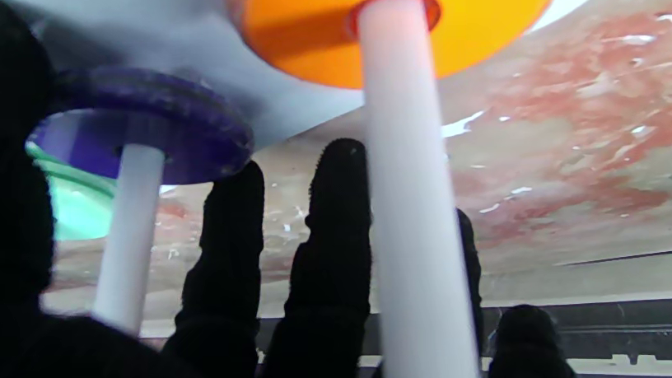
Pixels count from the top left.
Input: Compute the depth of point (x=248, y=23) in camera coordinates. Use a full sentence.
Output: From where the picture was taken, point (x=248, y=23) is about 77 millimeters away.
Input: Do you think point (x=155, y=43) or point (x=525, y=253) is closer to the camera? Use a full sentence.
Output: Weighing point (x=155, y=43) against point (x=525, y=253) for camera distance, the nearer is point (x=155, y=43).
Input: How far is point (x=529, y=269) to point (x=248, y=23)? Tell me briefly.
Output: Between point (x=529, y=269) and point (x=248, y=23), the distance is 492 millimeters.
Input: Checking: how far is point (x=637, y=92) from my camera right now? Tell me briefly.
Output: From the lens, point (x=637, y=92) is about 160 millimeters away.
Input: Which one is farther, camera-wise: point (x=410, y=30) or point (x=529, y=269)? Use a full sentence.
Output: Of point (x=410, y=30) and point (x=529, y=269), the one sitting further away is point (x=529, y=269).
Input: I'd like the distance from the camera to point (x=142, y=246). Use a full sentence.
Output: The distance between the camera and point (x=142, y=246) comes out to 101 millimeters.
